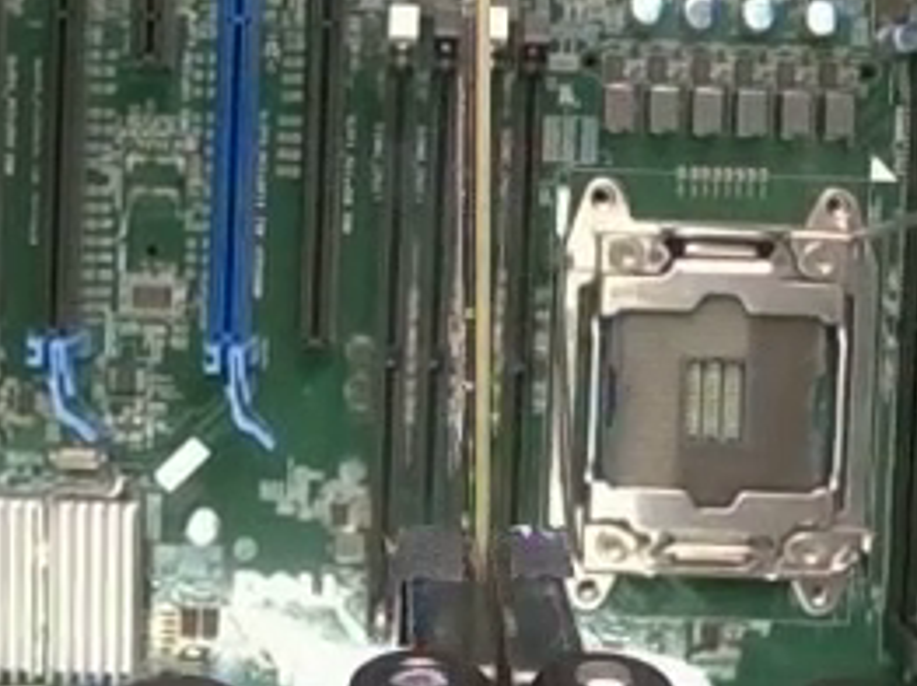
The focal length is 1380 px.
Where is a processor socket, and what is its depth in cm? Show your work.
Pixel: (712, 376)
Endpoints: (707, 575), (720, 225)
Size in the image = sqrt((720 - 707)^2 + (575 - 225)^2) = 350 px
True size: about 8.3 cm
Depth = focal length * true size / size in the image = 1380 * 8.3 / 350 = 32.7 cm
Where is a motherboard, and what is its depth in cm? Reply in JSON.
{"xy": [792, 29], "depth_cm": 32.8}
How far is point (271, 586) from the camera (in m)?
0.331
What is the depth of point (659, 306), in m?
0.324
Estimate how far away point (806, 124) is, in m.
0.323
